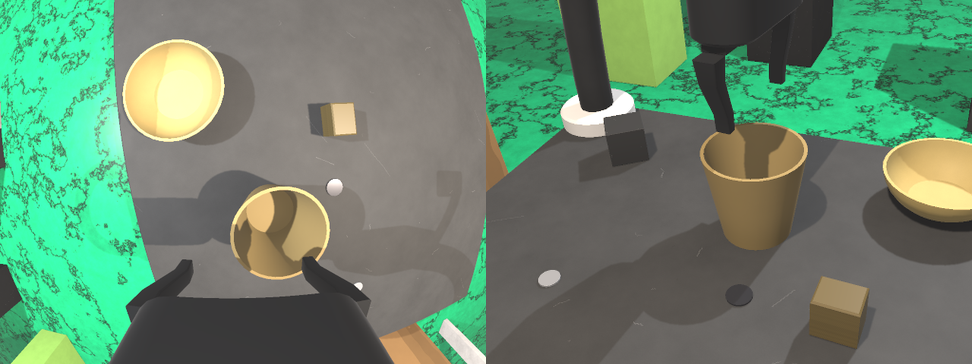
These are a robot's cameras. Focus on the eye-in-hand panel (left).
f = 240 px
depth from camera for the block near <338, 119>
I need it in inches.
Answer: 9.3 inches.
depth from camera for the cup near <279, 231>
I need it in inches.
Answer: 11.3 inches.
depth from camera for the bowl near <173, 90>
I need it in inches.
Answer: 10.2 inches.
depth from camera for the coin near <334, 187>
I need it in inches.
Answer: 11.2 inches.
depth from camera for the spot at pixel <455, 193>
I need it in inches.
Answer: 11.5 inches.
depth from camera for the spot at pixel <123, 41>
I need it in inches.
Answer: 9.8 inches.
